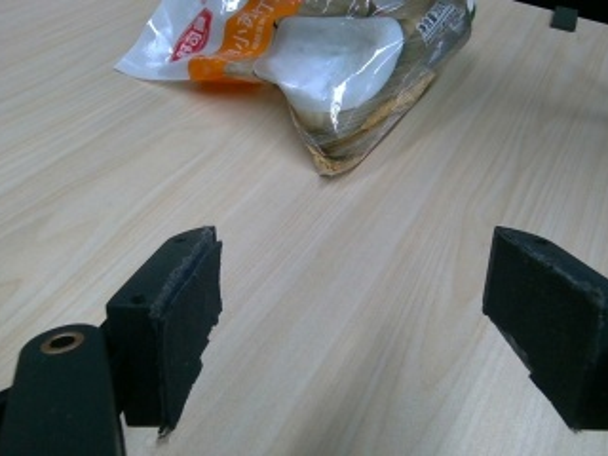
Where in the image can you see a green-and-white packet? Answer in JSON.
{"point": null}

i need the depth for the food bag seen at (333, 67)
Answer in cm. Answer in JSON.
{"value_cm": 22.7}

